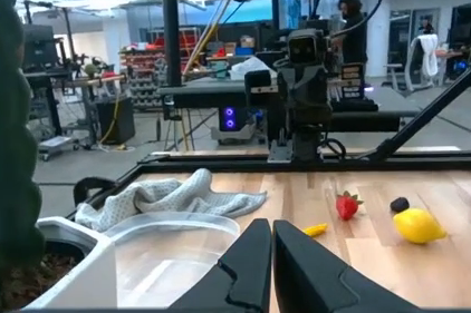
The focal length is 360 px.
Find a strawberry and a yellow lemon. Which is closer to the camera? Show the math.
Strawberry: at (348, 203), depth ~ 58.4 cm
Yellow lemon: at (417, 225), depth ~ 48.1 cm
Depths: 48.1 < 58.4
Closer to the camera: yellow lemon
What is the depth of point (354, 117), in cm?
109.9
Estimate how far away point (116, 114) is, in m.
4.765
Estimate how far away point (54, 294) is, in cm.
19.2
